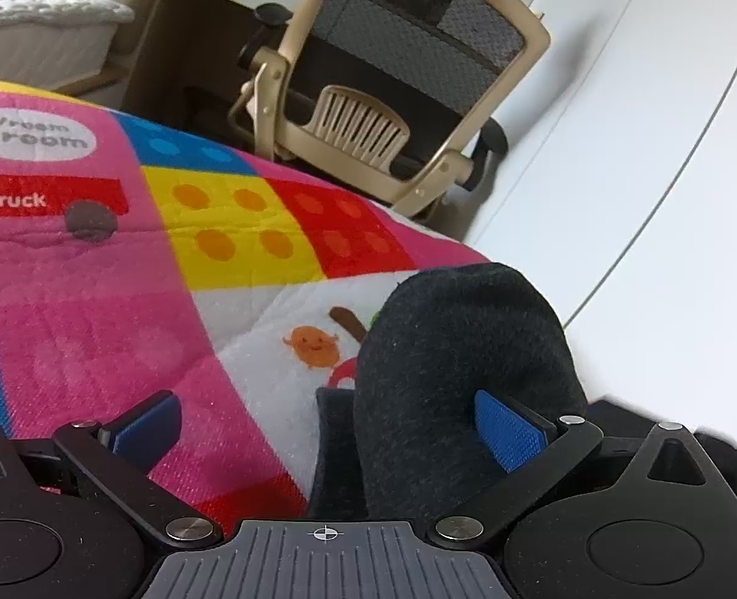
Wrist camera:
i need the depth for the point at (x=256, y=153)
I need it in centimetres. 86.1 cm
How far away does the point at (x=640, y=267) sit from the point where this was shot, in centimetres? 53.6 cm
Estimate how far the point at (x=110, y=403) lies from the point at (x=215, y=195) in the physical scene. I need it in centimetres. 15.9 cm
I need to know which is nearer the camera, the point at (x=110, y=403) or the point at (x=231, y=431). the point at (x=110, y=403)
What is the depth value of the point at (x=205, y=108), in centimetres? 150.6 cm
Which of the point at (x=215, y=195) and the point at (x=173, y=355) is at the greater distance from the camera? the point at (x=215, y=195)
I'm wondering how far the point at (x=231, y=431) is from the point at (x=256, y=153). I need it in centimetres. 79.0 cm
